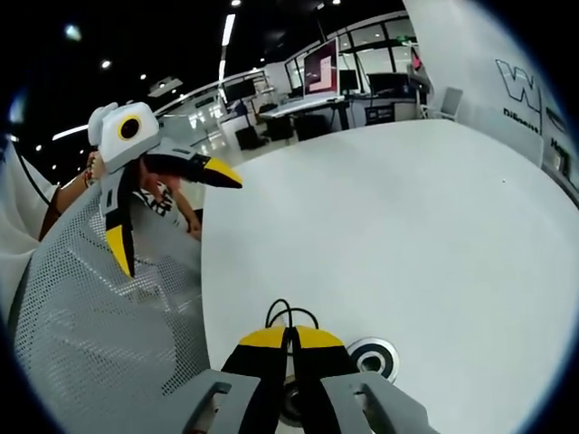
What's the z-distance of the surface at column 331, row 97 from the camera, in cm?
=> 51.8
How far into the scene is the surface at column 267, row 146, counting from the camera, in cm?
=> 315.8
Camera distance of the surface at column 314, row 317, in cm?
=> 14.8
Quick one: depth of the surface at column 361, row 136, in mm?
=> 476
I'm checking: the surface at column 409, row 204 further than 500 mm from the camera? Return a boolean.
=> False
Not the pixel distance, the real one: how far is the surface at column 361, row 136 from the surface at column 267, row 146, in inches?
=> 119.2
